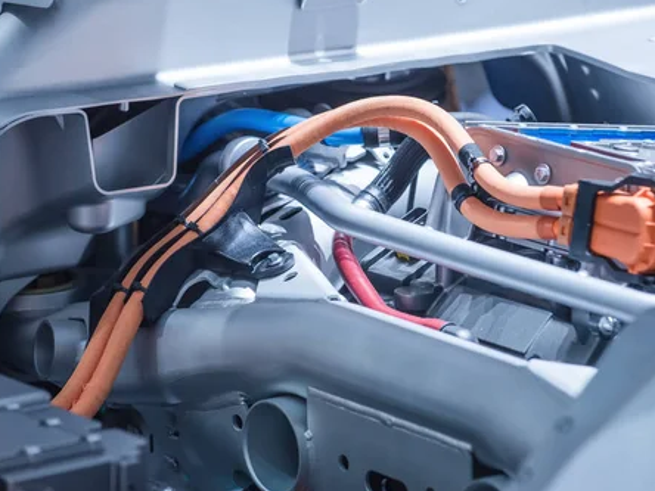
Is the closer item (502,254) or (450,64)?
(502,254)

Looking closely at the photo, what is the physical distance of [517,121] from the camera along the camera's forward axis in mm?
3003

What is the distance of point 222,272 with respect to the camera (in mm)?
2735

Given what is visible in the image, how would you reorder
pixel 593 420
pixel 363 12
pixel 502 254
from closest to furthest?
pixel 593 420 → pixel 502 254 → pixel 363 12

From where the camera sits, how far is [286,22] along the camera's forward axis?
2855 mm

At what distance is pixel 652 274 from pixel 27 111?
1.00 m

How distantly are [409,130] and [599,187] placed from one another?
521 millimetres

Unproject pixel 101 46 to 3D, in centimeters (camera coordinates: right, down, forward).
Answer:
(-38, -33, 262)

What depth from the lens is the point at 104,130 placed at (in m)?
2.72

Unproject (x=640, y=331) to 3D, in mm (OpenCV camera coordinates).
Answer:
(378, 103, 1900)

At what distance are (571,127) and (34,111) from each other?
0.94m

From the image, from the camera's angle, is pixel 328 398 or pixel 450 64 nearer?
pixel 328 398

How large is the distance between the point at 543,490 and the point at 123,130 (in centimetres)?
124

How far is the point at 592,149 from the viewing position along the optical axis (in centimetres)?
258

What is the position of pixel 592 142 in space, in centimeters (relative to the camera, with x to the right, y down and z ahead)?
(45, -18, 267)

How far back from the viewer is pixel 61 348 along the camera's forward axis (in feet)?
9.06

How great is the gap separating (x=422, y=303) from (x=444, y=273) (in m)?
0.07

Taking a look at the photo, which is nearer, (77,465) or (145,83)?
(77,465)

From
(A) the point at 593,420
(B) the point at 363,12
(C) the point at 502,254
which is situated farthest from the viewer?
(B) the point at 363,12

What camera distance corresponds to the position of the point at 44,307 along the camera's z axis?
9.40 feet

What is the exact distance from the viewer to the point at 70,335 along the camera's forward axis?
9.08ft

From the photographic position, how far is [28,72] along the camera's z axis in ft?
8.41

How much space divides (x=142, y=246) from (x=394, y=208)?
0.53 m
